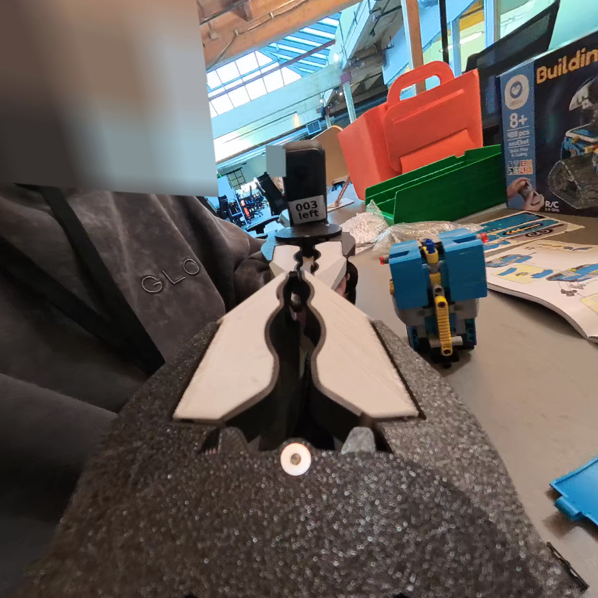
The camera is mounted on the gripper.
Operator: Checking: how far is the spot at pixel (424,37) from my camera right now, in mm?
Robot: 4971
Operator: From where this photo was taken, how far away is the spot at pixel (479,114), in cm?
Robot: 65.5
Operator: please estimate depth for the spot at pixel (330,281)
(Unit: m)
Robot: 0.182
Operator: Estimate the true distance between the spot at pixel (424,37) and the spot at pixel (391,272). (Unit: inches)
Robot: 292.1
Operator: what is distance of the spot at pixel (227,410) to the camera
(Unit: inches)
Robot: 2.6
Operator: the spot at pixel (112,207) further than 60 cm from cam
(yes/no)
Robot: no
